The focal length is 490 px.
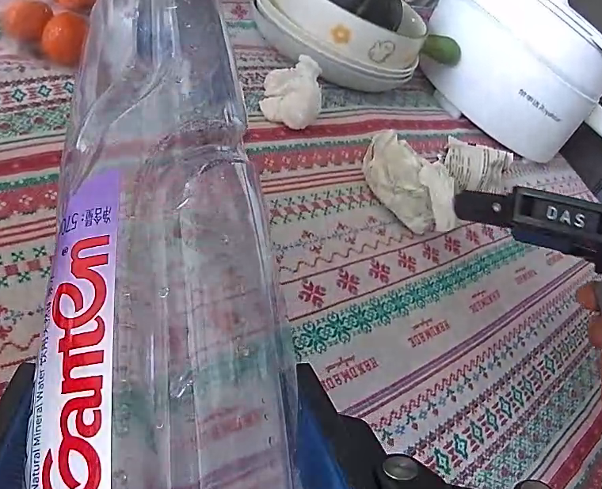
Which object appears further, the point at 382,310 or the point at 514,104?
the point at 514,104

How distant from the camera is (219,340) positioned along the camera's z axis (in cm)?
10.5

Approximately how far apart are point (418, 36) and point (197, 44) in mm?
314

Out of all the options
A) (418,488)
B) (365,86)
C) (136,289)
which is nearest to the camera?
(418,488)

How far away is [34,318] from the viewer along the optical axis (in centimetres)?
18.6

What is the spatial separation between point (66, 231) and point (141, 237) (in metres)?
0.021

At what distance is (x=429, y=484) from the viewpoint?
7.7cm

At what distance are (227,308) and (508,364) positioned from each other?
0.260m

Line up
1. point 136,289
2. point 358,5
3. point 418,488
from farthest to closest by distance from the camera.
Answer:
1. point 358,5
2. point 136,289
3. point 418,488

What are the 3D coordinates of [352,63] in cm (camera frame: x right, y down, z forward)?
(5.0, -15.2, 39.7)

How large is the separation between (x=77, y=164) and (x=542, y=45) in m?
0.463

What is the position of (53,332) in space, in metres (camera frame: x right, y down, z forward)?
(-0.052, 0.019, 0.093)

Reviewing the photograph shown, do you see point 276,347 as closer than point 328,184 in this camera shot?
Yes

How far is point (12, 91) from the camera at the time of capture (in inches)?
10.50

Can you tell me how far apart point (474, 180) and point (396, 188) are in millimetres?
112

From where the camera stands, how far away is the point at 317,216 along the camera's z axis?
0.308 metres

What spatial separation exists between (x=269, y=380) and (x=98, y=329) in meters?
0.039

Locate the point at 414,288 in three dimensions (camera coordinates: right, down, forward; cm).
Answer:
(7.4, 2.7, 30.7)

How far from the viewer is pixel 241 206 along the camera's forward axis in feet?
0.423

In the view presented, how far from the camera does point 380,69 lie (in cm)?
40.8

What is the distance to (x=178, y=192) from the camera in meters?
0.121

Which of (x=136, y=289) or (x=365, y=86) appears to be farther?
(x=365, y=86)

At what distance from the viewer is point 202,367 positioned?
100 mm
